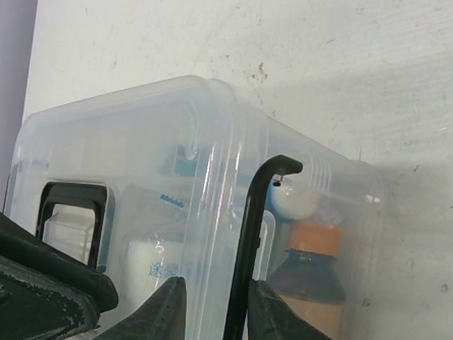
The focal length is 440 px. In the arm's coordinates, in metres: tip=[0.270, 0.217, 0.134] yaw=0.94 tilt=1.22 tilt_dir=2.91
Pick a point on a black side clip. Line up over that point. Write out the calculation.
Black side clip: at (282, 164)
Going straight down, the gripper lands at: (394, 299)
Offset right in the picture ≈ 0.011 m, ignoring height (the point only appears left of the landing spot because of the viewpoint)
Offset up in the picture ≈ 0.046 m
Picture right, in the arm's axes = (cos(yaw), sin(yaw)) = (cos(0.94), sin(0.94)) = (0.590, 0.808)
Picture up, in the arm's axes = (-sin(yaw), cos(yaw)) = (-0.808, 0.590)
Move = offset right · picture right + offset up · picture up = 0.011 · (0.590, 0.808) + 0.046 · (-0.808, 0.590) = (-0.031, 0.036) m
Target = tip + move = (0.270, 0.217) + (-0.031, 0.036) = (0.239, 0.253) m
Length of the move = √((-0.031)² + 0.036²) = 0.048 m
Lined up already (within 0.02 m)? 0.048 ≥ 0.02, so no
